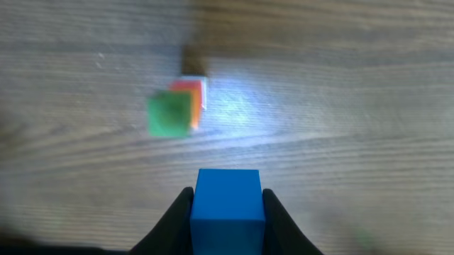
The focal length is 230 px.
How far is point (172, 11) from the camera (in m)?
0.22
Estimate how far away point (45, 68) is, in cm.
24.5
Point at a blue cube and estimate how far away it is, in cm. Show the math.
Location: (228, 214)
Edge pixels: (191, 212), (263, 212)
Apparent size = 263 - 191 = 72 px
Real size ≈ 2.5 cm
Distance from the camera = focal length * real size / apparent size = 230 * 2.5 / 72 = 8.0 cm
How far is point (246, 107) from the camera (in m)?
0.25
